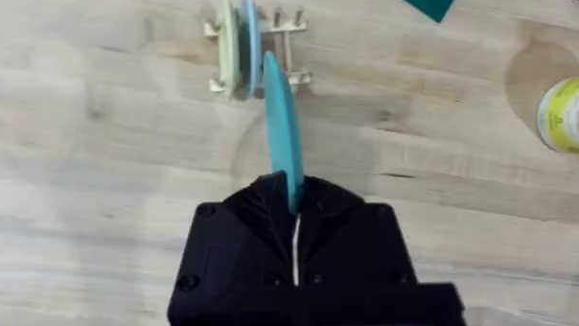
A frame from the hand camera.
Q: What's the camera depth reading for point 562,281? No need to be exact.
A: Estimated at 21 inches.
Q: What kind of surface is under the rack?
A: It is a light wooden surface with visible grain.
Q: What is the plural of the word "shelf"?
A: Shelves
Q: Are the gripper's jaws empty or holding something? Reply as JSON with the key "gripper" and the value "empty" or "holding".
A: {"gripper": "holding"}
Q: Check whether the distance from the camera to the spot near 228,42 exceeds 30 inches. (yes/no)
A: no
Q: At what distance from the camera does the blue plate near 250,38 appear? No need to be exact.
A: It's roughly 14 inches from the lens.
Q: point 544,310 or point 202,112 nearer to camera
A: Closer: point 202,112
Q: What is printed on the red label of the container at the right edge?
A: The label is yellow, not red.
